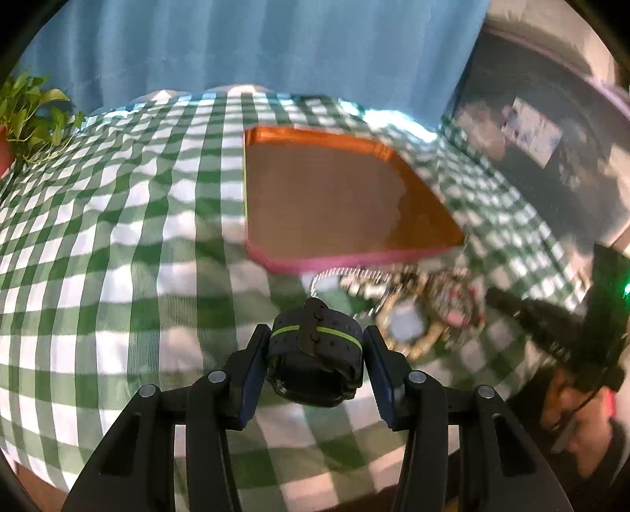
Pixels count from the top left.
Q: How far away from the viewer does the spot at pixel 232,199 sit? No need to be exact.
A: 9 in
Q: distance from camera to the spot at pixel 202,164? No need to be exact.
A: 10 in
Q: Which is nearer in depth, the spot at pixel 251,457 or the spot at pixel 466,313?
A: The spot at pixel 251,457
